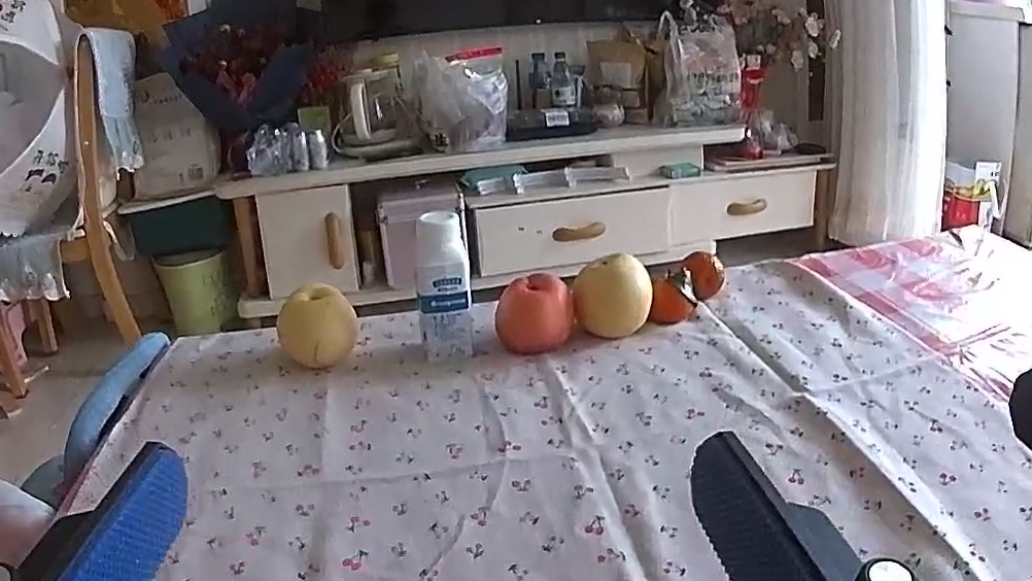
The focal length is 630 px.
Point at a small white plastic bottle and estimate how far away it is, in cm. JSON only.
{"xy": [445, 285], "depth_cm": 57.3}
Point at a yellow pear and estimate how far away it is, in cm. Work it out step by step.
Position in the image: (316, 325)
Opposite edges: (297, 288), (335, 364)
Apparent span = sqrt((335 - 297)^2 + (364 - 288)^2) = 85 px
Physical span: about 8.1 cm
Depth = focal length * physical span / apparent span = 630 * 8.1 / 85 = 60.0 cm
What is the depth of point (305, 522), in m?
0.400
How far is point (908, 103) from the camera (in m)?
1.472
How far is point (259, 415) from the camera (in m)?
0.532
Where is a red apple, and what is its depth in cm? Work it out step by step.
Position in the image: (532, 311)
Opposite edges: (494, 319), (574, 309)
Apparent span = sqrt((574 - 494)^2 + (319 - 309)^2) = 81 px
Physical span: about 7.5 cm
Depth = focal length * physical span / apparent span = 630 * 7.5 / 81 = 58.3 cm
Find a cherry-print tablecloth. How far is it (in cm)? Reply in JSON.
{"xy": [448, 575], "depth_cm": 34.5}
